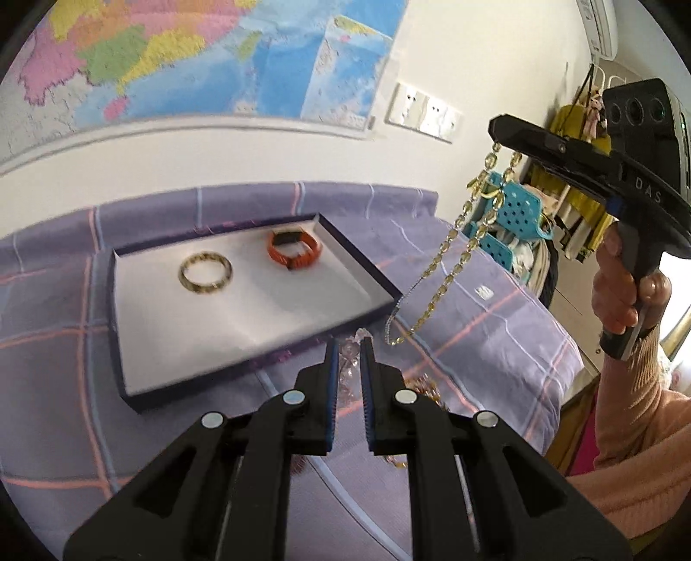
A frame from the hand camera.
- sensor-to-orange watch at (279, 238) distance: 34.8 cm
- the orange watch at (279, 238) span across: 7.1 cm
